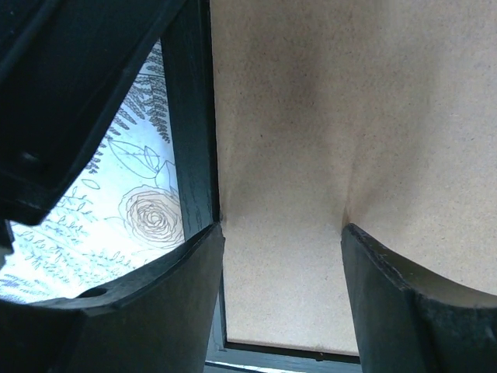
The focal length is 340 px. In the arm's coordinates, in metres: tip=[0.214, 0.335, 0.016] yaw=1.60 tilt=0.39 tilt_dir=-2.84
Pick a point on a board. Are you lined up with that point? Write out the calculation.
Board: at (417, 93)
Where the gripper would land: (283, 223)
Offset right in the image ≈ 0.050 m
Offset up in the image ≈ 0.061 m
Image right, in the arm's axes = (cos(yaw), sin(yaw)) = (cos(1.60), sin(1.60)) = (-0.029, 1.000)
Image up, in the arm's axes = (-sin(yaw), cos(yaw)) = (-1.000, -0.029)
Move = offset right × image right + offset up × image up = 0.050 × (-0.029, 1.000) + 0.061 × (-1.000, -0.029) = (-0.062, 0.048) m
Goal = tip + move = (0.214, 0.335) + (-0.062, 0.048) = (0.152, 0.383) m
Distance to move = √((-0.062)² + 0.048²) = 0.078 m
Lined up (within 0.02 m)? 0.078 ≥ 0.02, so no
